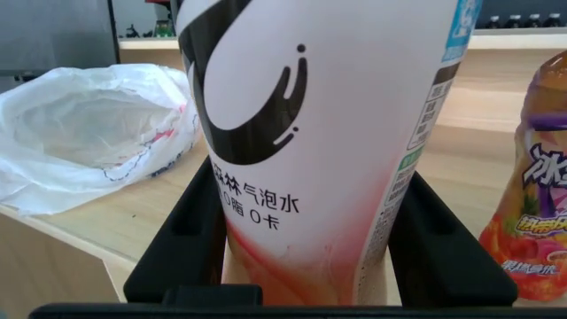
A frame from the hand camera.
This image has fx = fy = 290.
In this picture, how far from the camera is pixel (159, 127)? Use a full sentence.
From the lens, pixel (159, 127) is about 60.3 cm away.
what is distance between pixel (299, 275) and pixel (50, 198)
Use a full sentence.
The actual distance between pixel (299, 275) and pixel (50, 198) is close to 43.4 cm.
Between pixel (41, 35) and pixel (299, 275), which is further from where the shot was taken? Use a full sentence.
Comparing pixel (41, 35) and pixel (299, 275), the more distant object is pixel (41, 35).
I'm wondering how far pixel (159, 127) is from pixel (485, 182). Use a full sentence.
The distance of pixel (485, 182) from pixel (159, 127) is about 58.0 cm.
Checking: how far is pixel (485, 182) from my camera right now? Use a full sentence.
In this image, the depth of pixel (485, 182) is roughly 38.2 cm.
